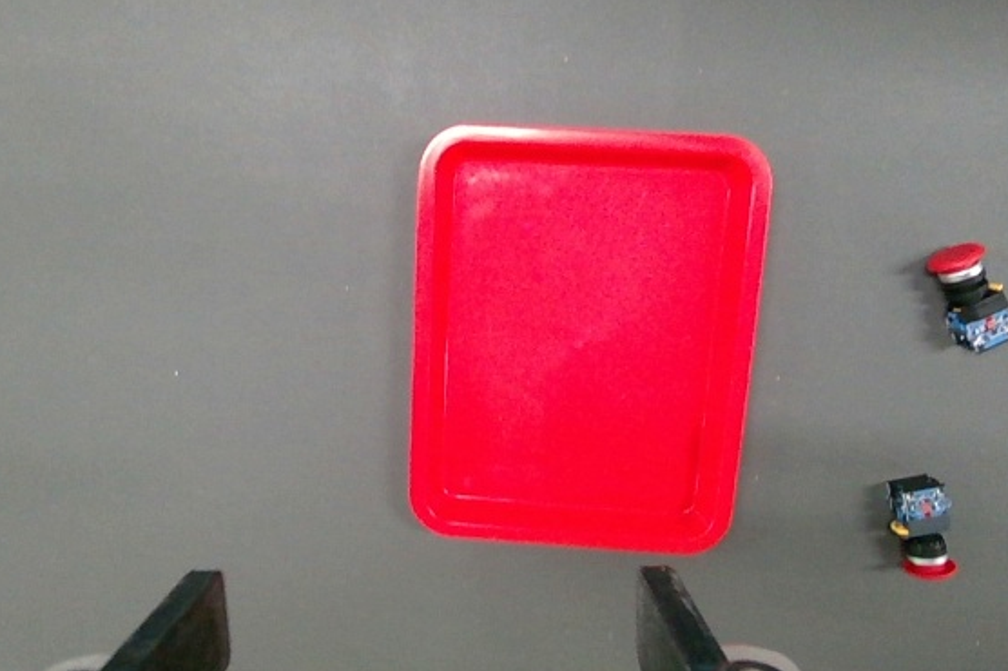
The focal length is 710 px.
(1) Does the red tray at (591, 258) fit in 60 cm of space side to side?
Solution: yep
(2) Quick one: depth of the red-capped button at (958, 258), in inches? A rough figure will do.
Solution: 21 in
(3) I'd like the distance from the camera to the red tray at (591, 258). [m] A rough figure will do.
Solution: 0.57 m
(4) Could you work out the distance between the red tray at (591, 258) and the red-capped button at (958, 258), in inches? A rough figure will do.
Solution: 11 in
